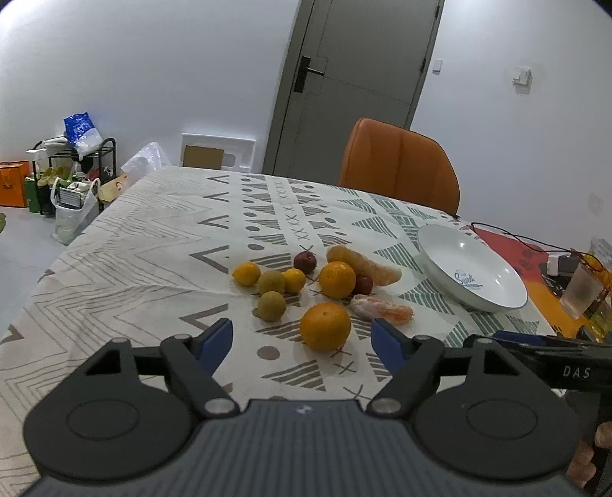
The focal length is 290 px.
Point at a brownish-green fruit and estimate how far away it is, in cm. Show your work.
Location: (271, 307)
Edge pixels: (267, 321), (276, 292)
Apparent size = sqrt((276 - 267)^2 + (321 - 292)^2) = 30 px
Real size: about 2.7 cm
Depth = focal length * real size / apparent size = 290 * 2.7 / 30 = 26.1 cm
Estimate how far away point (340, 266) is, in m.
0.288
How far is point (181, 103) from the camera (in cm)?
140.1
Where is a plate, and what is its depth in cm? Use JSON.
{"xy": [466, 268], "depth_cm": 42.1}
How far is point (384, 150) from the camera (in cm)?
82.1
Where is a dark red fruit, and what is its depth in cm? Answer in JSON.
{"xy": [305, 261], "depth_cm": 31.3}
